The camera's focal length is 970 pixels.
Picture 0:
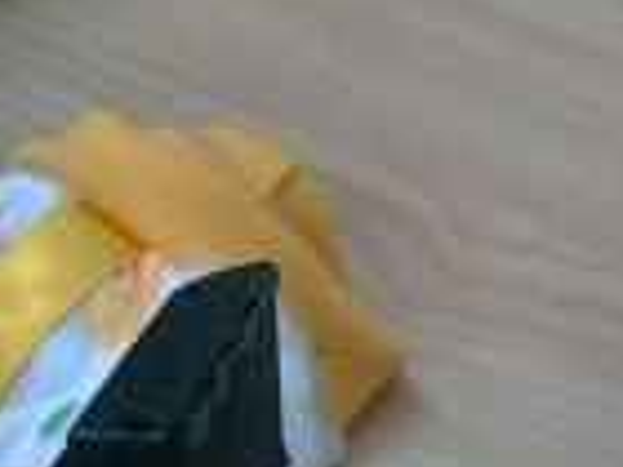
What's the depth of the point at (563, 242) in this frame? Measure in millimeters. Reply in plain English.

Looks like 239 mm.

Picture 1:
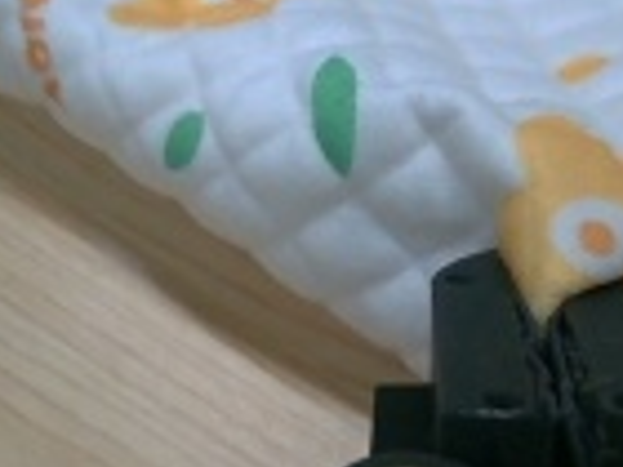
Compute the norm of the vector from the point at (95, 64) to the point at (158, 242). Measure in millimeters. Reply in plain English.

roughly 33 mm

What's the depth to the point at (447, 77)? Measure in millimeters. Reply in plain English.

Somewhere near 105 mm.

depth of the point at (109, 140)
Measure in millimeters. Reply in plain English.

Depth: 133 mm.

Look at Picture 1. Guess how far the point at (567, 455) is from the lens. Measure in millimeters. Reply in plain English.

Depth: 78 mm.

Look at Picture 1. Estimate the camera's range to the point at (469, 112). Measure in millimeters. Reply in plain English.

Approximately 98 mm.

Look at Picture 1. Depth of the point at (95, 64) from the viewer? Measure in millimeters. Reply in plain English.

It's 130 mm away.

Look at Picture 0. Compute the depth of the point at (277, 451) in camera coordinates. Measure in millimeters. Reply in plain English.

About 100 mm.

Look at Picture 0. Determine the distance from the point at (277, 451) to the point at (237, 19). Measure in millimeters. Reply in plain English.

About 259 mm apart.

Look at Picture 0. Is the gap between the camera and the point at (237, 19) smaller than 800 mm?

Yes

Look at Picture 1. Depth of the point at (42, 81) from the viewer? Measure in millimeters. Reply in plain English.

Somewhere near 141 mm.

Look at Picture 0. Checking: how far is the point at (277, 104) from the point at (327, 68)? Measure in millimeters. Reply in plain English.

21 mm

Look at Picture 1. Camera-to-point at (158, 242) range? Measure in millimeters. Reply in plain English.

The depth is 153 mm.

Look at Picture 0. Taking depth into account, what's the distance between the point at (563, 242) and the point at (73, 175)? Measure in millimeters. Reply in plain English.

Around 118 mm, point to point.

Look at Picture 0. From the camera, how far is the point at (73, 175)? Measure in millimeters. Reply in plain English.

About 198 mm.

